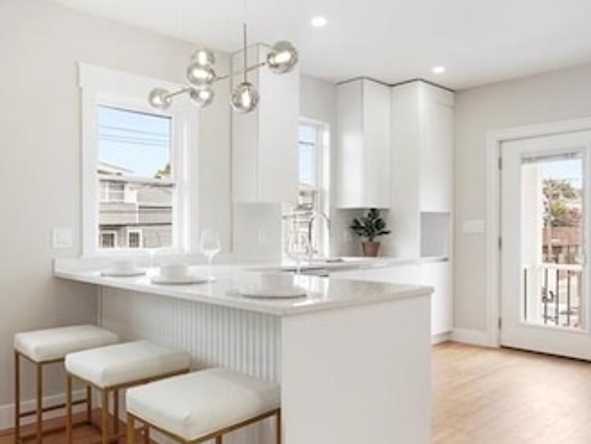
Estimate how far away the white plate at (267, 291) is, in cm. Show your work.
Opposite edges: (237, 290), (305, 290)
Physical span ≈ 26.7 cm
Apparent span = 305 - 237 = 68 px
Focal length ≈ 520 px
Depth = focal length * physical span / apparent span = 520 * 26.7 / 68 = 204.2 cm
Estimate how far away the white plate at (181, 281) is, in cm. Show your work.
Opposite edges: (150, 281), (211, 280)
Physical span ≈ 30.6 cm
Apparent span = sqrt((211 - 150)^2 + (281 - 280)^2) = 61 px
Depth = focal length * physical span / apparent span = 520 * 30.6 / 61 = 260.9 cm
